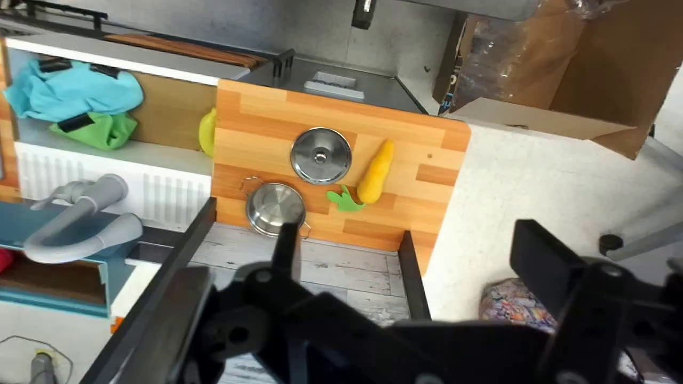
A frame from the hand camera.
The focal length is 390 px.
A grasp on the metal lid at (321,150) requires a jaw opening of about 9.7 centimetres.
